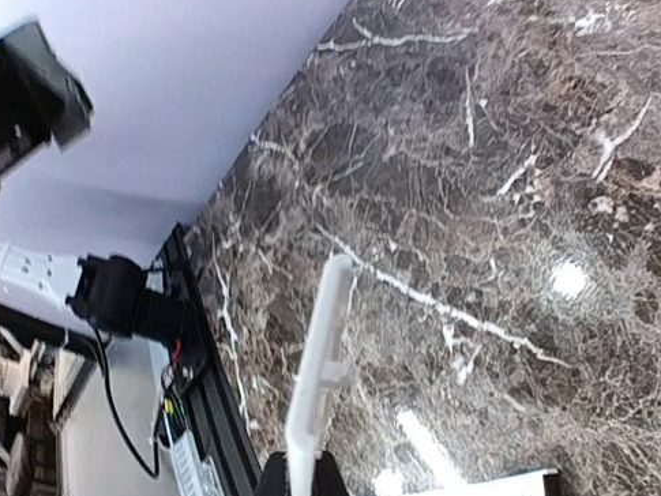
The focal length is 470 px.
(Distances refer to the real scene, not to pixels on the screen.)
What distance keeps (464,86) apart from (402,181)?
0.333 ft

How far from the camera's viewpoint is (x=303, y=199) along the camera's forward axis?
49.3 cm

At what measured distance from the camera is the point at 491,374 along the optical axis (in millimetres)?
269

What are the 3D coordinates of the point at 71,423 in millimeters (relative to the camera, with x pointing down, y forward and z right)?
(352, 780, -505)

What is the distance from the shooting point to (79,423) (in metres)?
0.743

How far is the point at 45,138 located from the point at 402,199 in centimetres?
27.3

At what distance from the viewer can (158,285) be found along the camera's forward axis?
2.226 ft

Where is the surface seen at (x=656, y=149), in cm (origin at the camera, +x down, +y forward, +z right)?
(-5.8, 23.5, 20.1)

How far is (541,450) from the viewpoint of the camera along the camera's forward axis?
22.6cm

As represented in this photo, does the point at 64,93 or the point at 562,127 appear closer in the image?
the point at 64,93

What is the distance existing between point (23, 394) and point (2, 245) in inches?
36.51

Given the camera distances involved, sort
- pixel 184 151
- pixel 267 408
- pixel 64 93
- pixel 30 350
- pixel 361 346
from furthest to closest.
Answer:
pixel 30 350 → pixel 184 151 → pixel 267 408 → pixel 361 346 → pixel 64 93

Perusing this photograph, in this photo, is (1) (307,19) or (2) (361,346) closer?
(2) (361,346)

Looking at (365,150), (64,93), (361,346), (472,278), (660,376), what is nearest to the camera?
(64,93)

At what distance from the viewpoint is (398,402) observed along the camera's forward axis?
31.0 cm

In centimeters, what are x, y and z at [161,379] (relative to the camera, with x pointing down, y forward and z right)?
(17.1, 55.9, -21.6)

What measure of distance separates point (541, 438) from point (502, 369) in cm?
5.0

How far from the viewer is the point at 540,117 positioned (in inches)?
12.18

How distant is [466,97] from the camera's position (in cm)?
37.1

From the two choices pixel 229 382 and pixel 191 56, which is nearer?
pixel 229 382

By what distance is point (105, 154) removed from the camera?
24.40 inches

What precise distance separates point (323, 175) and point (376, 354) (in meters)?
0.214

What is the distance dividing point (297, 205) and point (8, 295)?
52.7 cm
